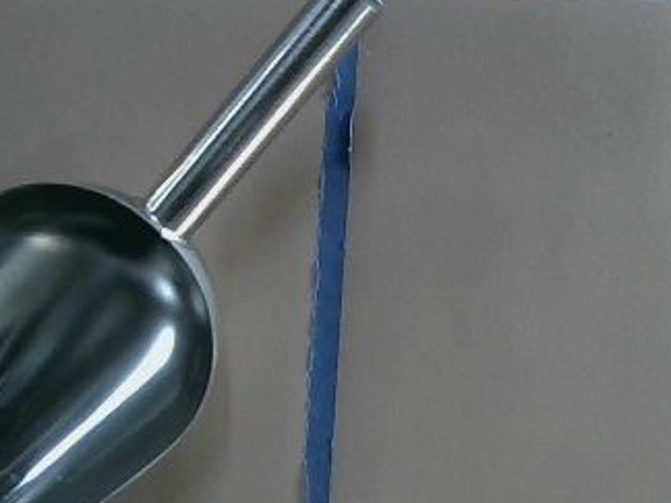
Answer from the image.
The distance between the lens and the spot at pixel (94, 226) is 30.4 cm.
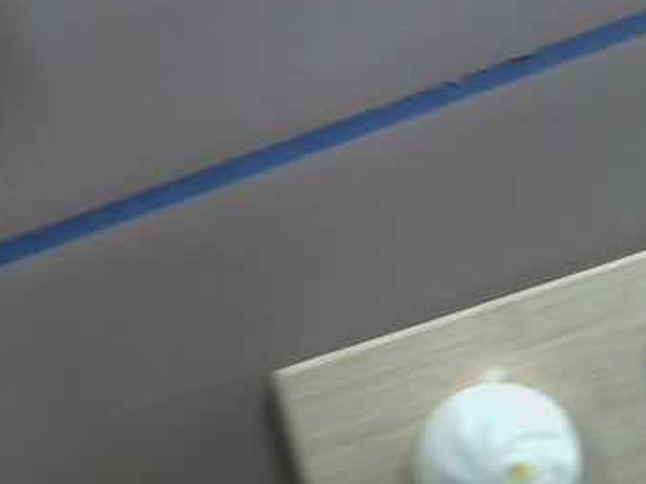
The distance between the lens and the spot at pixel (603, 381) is 36.5 cm.
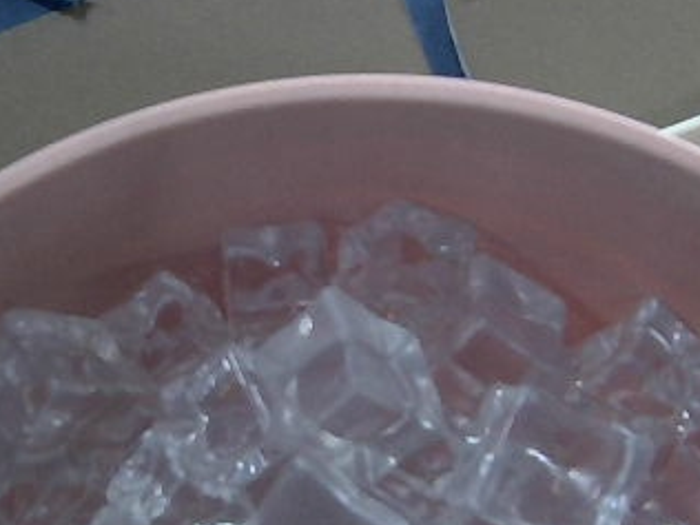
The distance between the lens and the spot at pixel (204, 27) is 24.1 cm.
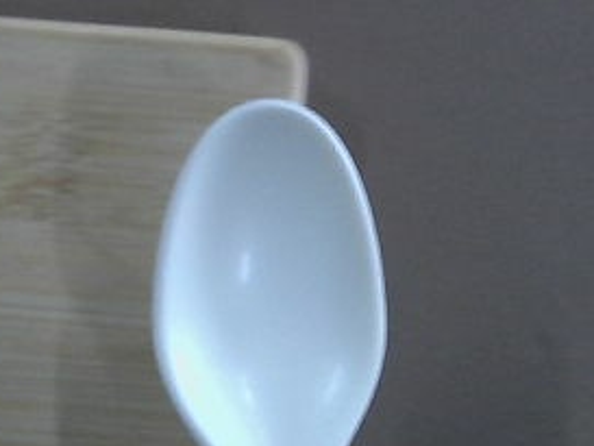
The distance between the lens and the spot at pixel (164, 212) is 18.0 cm.
